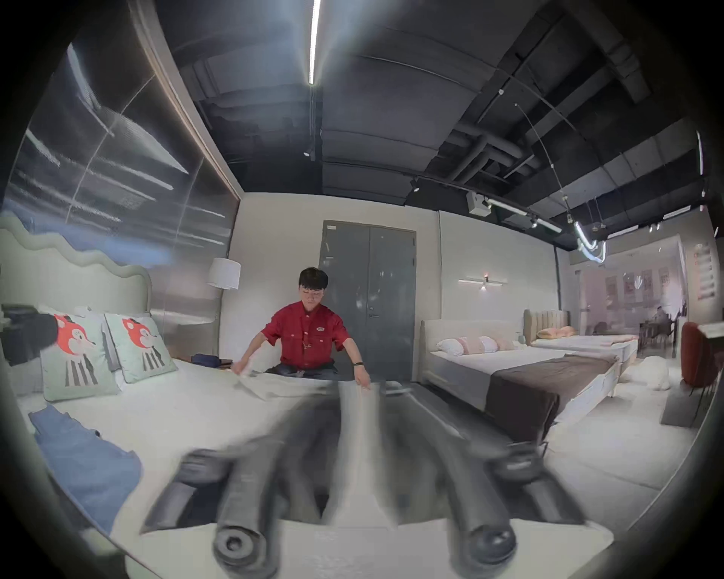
What is the direct line distance between the point at (262, 231) and the point at (263, 127)?
A: 103 cm B: 284 cm C: 171 cm D: 62 cm
Answer: C
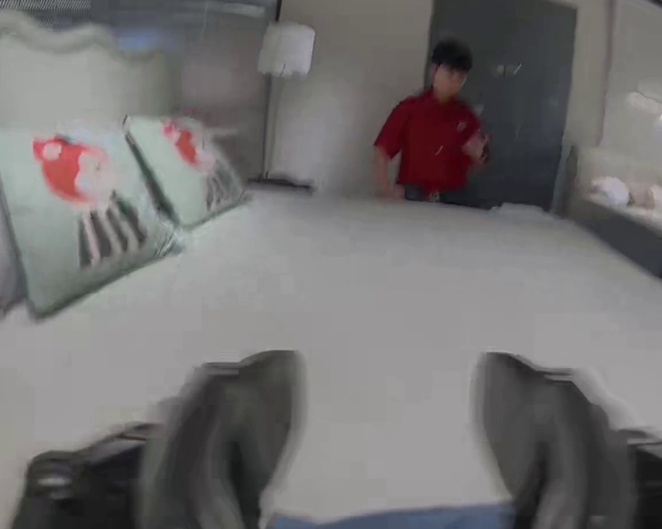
What is the direct line distance between the point at (283, 32) and the point at (424, 453)?
A: 26 cm B: 233 cm C: 112 cm D: 54 cm
Answer: B
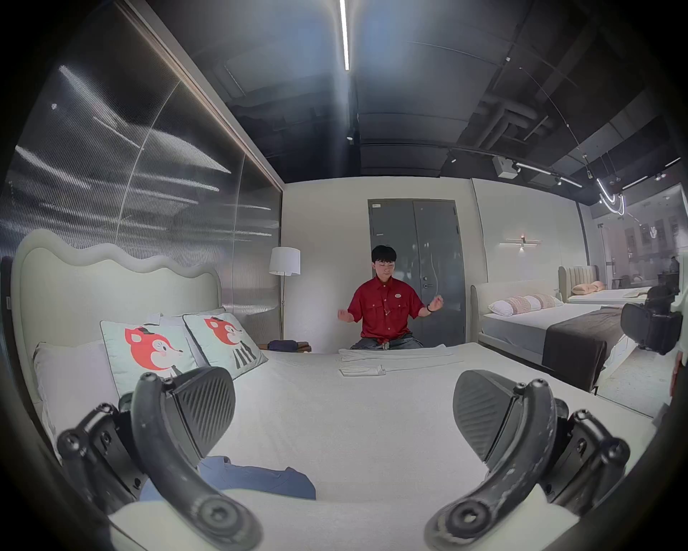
What is the direct line distance between the point at (463, 256) and the point at (404, 307)?
A: 123 cm B: 308 cm C: 195 cm
Answer: C
